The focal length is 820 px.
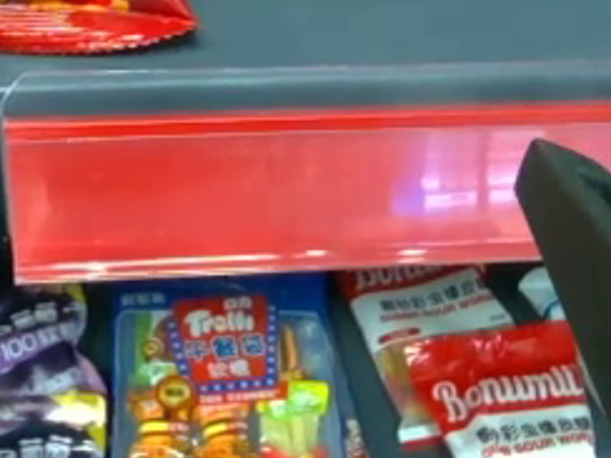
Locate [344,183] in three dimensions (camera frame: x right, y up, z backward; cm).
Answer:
(0.6, 0.8, -15.1)

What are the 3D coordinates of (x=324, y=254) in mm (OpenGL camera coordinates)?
(3, -5, -160)

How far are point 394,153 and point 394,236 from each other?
0.060 ft

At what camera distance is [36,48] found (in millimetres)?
143

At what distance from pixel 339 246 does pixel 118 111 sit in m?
0.05

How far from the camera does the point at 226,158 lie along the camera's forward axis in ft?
0.47

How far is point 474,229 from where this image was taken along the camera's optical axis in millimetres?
166

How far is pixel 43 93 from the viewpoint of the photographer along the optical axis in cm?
13.6

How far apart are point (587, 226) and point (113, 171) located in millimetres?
74

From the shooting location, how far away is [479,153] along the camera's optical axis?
15.4cm

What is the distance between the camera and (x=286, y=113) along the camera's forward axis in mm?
144

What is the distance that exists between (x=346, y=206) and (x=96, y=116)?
1.91 inches

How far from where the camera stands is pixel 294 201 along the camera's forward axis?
151 millimetres

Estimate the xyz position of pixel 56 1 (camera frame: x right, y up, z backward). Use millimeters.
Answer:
(-45, 42, -143)

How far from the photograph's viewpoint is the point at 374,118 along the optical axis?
147 millimetres

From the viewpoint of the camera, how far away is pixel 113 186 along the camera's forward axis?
0.464 ft
